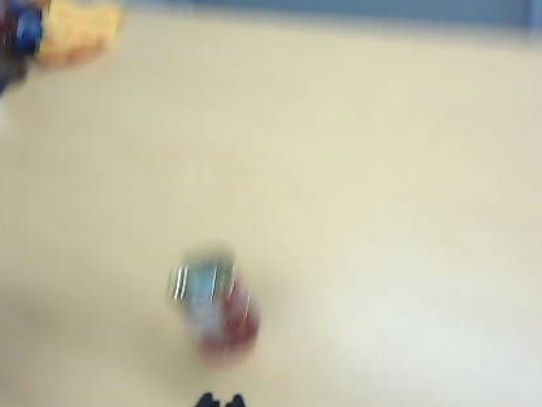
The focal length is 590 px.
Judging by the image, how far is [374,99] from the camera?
71.7cm

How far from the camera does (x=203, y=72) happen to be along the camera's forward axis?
879mm

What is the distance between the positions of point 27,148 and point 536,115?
0.65 meters

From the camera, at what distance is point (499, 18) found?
203.9cm

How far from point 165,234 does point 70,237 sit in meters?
0.11

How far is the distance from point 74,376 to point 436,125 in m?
0.44

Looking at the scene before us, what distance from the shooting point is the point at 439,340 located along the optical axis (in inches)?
17.41

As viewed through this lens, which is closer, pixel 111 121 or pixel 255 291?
pixel 255 291

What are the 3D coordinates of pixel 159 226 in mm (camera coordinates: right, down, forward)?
(-117, 24, 622)

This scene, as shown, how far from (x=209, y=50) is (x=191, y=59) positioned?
34 mm

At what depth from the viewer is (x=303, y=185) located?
62.1 cm

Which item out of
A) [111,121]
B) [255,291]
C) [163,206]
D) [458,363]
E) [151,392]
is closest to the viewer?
[458,363]

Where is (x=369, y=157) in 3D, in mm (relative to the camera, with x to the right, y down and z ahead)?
(106, -49, 630)

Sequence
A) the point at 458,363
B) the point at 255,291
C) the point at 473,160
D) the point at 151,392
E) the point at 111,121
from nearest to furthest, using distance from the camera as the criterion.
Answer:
the point at 458,363
the point at 151,392
the point at 255,291
the point at 473,160
the point at 111,121

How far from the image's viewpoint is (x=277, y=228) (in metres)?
0.58

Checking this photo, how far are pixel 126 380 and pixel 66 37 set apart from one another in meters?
0.73

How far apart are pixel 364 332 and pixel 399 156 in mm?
227

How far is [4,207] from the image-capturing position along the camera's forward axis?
2.354 ft

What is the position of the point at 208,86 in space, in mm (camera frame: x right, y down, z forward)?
(-89, -167, 842)

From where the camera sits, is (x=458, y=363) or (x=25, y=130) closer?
(x=458, y=363)

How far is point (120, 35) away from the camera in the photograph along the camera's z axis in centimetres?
106.5

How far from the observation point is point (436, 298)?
1.546 ft
